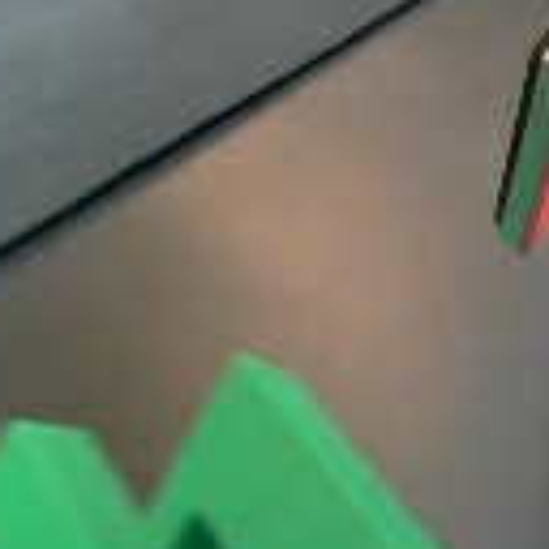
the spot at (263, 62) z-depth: 0.383m
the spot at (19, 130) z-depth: 0.316m
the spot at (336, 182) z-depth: 0.352m
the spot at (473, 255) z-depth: 0.326m
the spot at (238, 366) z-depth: 0.170m
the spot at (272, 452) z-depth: 0.161m
